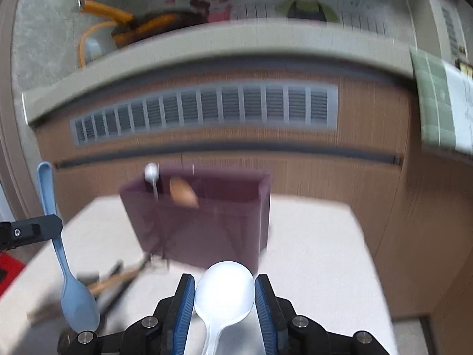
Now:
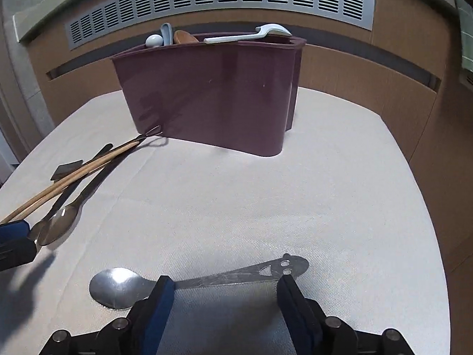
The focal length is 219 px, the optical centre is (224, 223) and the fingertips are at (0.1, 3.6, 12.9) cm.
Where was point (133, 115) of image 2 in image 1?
[136, 234]
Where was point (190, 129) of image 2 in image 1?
[185, 254]
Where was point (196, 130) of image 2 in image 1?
[190, 255]
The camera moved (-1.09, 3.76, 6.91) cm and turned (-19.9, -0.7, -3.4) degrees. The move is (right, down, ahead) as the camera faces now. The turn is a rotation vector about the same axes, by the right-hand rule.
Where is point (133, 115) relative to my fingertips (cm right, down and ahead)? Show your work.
Same point in image 1: (136, 234)
Lens distortion: too large to triangulate
Depth ≈ 21.6 cm
Right of the camera ≈ -10.6 cm
Down from the camera ≈ -12.6 cm
From the fingertips = (right, down, depth) − fingertips = (-10.6, -12.6, 21.6) − (0.1, 3.6, 12.9) = (-10.7, -16.2, 8.7) cm
Between the fingers? no
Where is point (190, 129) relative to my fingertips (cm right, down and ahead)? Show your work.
Same point in image 1: (185, 254)
Lens distortion: too large to triangulate
Depth ≈ 20.0 cm
Right of the camera ≈ -3.3 cm
Down from the camera ≈ -9.3 cm
From the fingertips = (right, down, depth) − fingertips = (-3.3, -9.3, 20.0) − (0.1, 3.6, 12.9) = (-3.4, -12.9, 7.1) cm
Between the fingers? no
